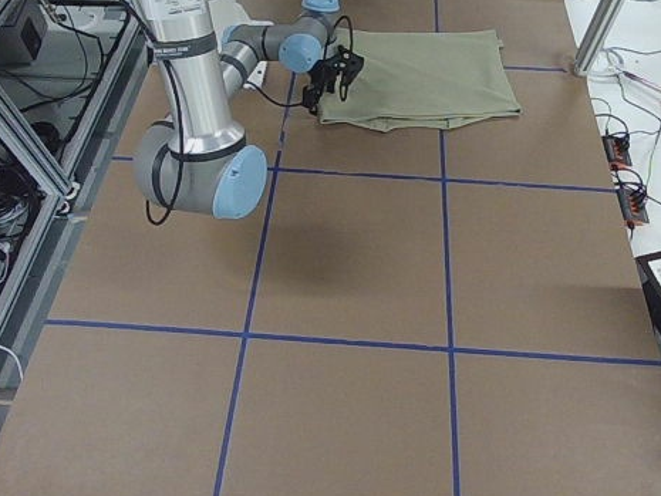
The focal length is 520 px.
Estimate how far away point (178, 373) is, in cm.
98.1
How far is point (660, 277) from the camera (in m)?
1.129
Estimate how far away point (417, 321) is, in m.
1.036
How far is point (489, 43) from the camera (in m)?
1.480
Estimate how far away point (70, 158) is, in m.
2.174
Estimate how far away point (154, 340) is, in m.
1.014
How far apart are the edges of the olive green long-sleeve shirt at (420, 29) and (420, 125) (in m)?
0.336
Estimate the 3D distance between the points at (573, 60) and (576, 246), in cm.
57.5
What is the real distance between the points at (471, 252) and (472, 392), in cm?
29.2
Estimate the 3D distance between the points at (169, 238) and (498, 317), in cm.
71.2
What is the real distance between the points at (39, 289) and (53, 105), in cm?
84.0
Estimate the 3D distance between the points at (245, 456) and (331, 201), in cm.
54.4
